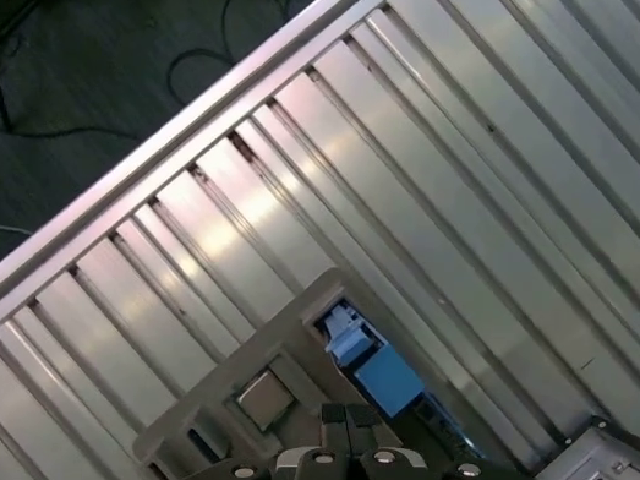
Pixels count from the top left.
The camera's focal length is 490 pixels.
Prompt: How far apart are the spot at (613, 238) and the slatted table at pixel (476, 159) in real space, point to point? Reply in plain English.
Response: I'd say 12.8 cm.

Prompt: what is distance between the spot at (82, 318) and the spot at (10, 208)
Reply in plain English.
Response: I'd say 101.0 cm.

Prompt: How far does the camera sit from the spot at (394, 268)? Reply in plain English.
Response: Estimated at 38.1 cm.

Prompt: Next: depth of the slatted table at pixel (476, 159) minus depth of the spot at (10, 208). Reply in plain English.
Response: -79.1 cm.

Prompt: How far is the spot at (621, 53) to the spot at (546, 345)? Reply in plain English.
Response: It's about 24.7 cm.

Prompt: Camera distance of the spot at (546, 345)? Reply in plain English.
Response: Close to 38.5 cm.

